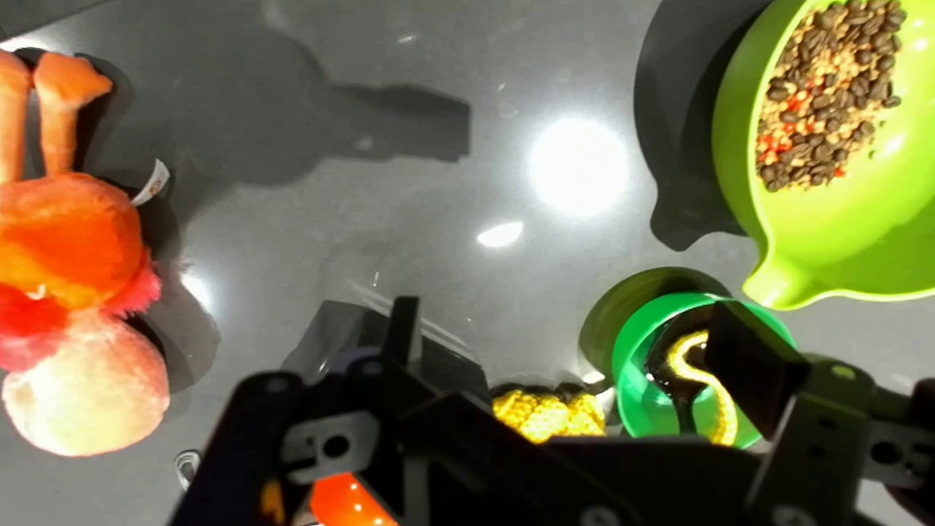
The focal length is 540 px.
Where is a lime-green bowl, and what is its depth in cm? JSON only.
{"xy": [842, 234], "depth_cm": 34.0}
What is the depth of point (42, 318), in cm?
27.1
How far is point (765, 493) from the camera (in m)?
0.073
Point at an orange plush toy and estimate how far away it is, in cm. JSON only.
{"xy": [85, 382], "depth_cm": 29.9}
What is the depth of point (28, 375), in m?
0.296
